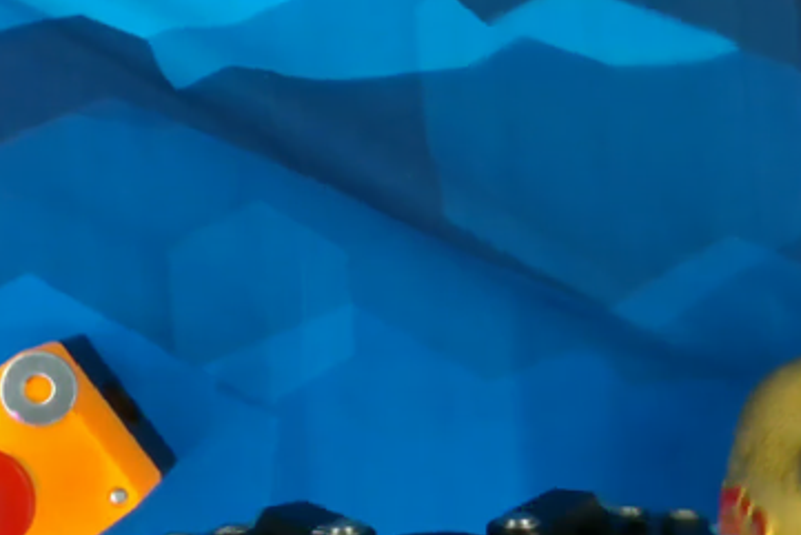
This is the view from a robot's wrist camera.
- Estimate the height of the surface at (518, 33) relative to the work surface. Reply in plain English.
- It's 0.0 cm up.
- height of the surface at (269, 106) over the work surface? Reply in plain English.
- Its height is 1.5 cm.
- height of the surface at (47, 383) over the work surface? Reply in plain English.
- It's 6.1 cm up.
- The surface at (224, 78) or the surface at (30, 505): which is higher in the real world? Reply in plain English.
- It's the surface at (30, 505).
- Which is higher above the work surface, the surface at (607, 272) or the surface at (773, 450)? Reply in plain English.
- The surface at (773, 450) is higher.
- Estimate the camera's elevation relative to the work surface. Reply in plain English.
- The camera is at 43.6 cm.
